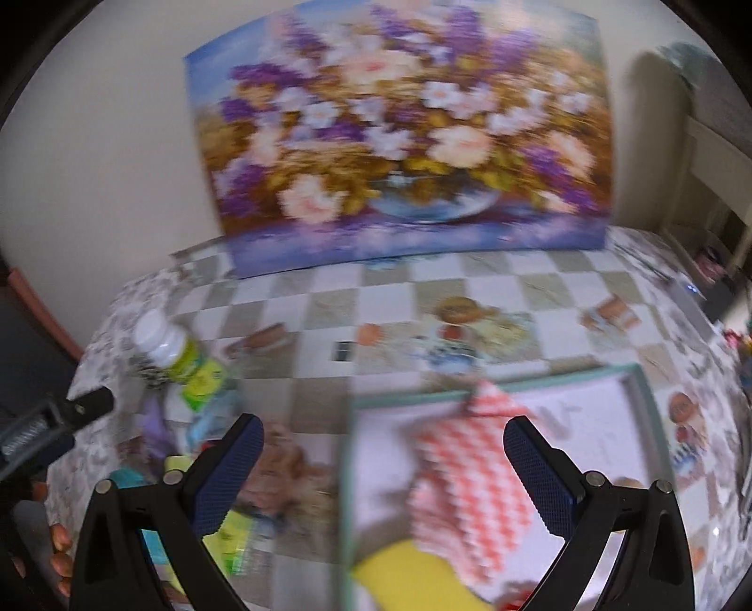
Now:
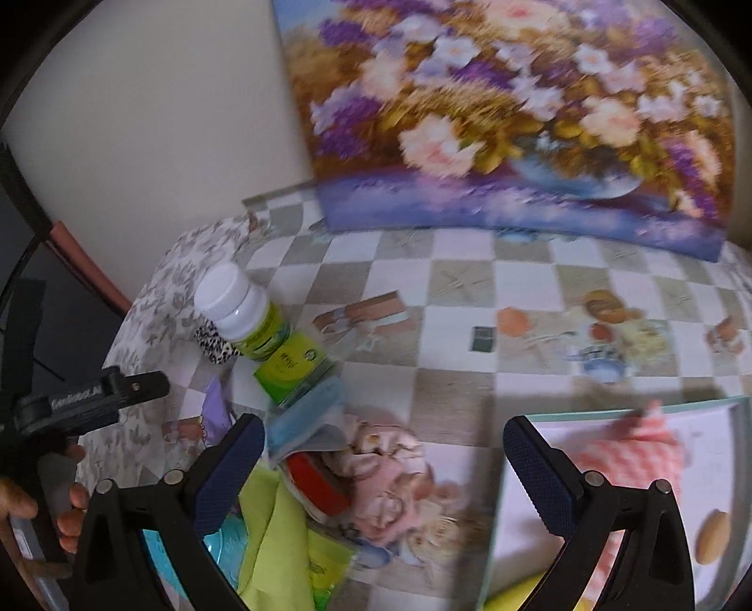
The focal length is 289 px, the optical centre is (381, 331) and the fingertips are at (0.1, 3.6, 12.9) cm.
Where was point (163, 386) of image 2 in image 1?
[107, 402]
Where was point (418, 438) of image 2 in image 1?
[293, 430]
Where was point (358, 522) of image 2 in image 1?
[252, 497]
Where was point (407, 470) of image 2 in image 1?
[283, 454]
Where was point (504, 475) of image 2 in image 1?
[356, 455]
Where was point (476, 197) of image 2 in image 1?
[346, 237]
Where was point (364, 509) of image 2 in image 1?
[253, 486]
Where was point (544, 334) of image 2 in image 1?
[395, 341]
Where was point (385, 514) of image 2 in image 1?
[269, 489]
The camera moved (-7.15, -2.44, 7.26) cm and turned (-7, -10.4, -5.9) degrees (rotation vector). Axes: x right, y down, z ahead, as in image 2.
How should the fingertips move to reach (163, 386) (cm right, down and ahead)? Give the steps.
Same point in image 1: (107, 402)
Lens distortion: too large to triangulate
Depth ~ 16.1 cm
Right of the camera ~ -15.6 cm
Down from the camera ~ 4.0 cm
Offset = (right, down, depth) - fingertips = (-15.6, 4.0, 16.1) - (0.1, 3.6, 12.9) = (-15.7, 0.4, 3.2) cm
Between the fingers? no
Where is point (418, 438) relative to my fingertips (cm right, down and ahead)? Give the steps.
Same point in image 1: (293, 430)
Lens distortion: too large to triangulate
Depth ~ 20.8 cm
Right of the camera ~ 2.9 cm
Down from the camera ~ 8.1 cm
Offset = (right, down, depth) - fingertips = (2.9, 8.1, 20.8) - (0.1, 3.6, 12.9) = (2.8, 4.5, 7.9) cm
Between the fingers? no
